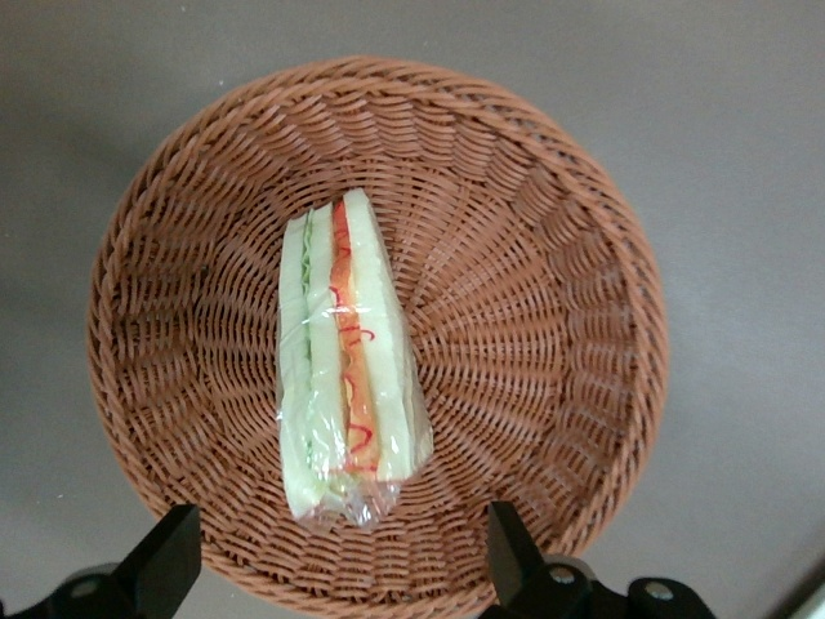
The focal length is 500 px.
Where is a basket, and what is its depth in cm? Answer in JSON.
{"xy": [542, 323], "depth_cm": 28.0}
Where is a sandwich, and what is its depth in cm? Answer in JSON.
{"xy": [346, 361], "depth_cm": 19.8}
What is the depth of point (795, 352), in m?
0.291
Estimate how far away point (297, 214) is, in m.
0.276
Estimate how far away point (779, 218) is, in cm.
27.8
